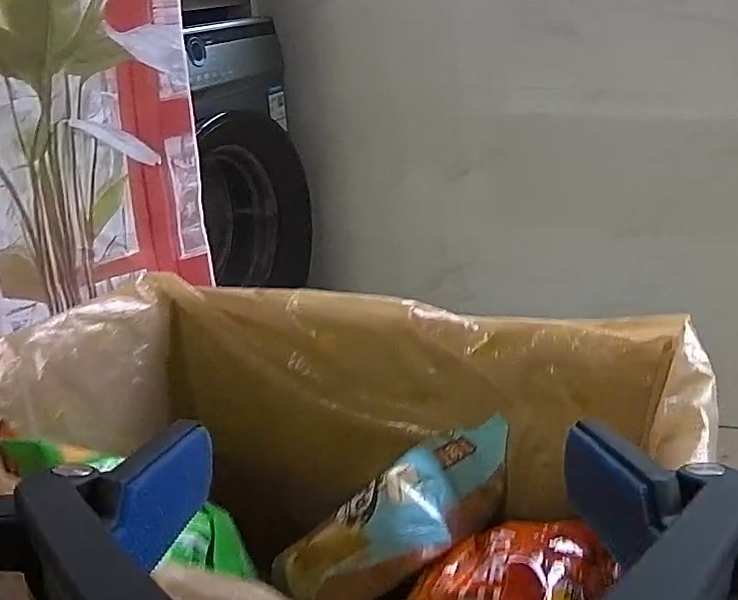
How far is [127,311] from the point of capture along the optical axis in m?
0.397

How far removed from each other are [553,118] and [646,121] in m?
0.173

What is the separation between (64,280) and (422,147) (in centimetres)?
86.9

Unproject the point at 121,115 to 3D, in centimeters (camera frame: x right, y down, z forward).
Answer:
(-26.5, -19.4, 74.9)

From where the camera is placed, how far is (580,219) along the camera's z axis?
1.367m

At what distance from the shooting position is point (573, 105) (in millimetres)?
1290

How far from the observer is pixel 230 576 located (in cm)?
18.5

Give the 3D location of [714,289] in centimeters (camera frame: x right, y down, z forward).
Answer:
(65.6, -1.2, 131.3)

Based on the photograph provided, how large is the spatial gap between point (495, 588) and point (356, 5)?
1.310 m

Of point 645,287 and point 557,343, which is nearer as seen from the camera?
point 557,343

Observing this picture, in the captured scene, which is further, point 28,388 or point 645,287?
point 645,287

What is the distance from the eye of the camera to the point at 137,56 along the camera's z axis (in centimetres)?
74.8

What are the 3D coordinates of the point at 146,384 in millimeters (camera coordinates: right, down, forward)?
(-125, 48, 406)

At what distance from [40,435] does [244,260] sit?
107.1 centimetres

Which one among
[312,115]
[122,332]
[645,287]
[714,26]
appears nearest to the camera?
[122,332]

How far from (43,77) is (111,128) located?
104 millimetres

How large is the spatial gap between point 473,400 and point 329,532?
0.315 feet

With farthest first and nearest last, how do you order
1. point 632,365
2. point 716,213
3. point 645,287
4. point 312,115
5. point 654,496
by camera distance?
point 312,115 > point 645,287 > point 716,213 > point 632,365 > point 654,496

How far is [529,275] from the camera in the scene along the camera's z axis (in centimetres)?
144.9

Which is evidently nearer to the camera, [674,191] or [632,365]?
[632,365]

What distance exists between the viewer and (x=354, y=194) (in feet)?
4.999

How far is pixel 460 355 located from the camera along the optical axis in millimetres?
354

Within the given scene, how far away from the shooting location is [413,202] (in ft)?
4.868
